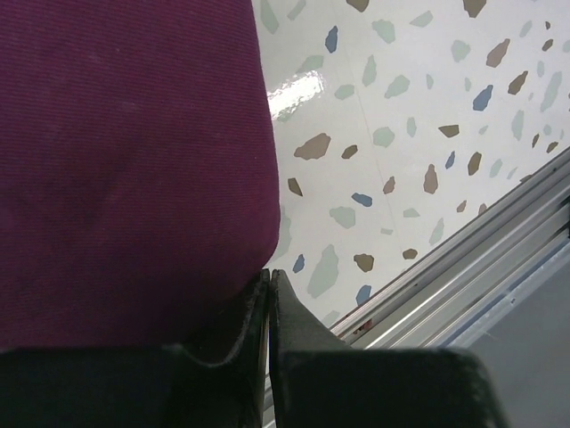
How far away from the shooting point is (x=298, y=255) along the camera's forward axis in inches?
7.74

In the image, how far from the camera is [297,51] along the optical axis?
155 millimetres

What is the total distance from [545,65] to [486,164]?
75 millimetres

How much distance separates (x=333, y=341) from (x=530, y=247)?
309 mm

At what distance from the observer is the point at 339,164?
187 millimetres

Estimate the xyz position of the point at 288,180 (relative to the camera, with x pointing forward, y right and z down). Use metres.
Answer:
(0.177, -0.001, -0.018)

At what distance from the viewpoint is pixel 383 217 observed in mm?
216

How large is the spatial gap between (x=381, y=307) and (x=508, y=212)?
0.428 feet

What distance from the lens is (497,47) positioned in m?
0.207

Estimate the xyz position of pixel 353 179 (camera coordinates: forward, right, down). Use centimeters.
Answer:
(19.5, 3.5, -2.1)

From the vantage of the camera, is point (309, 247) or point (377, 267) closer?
point (309, 247)

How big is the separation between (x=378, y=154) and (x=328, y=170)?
0.033m

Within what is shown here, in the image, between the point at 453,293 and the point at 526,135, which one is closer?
the point at 526,135

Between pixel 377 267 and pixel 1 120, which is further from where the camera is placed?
pixel 377 267

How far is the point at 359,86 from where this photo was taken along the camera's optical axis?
0.175m

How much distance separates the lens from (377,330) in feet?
0.838

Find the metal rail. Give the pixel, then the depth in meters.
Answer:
(463, 267), 0.274 meters

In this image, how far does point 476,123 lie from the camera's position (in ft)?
0.730
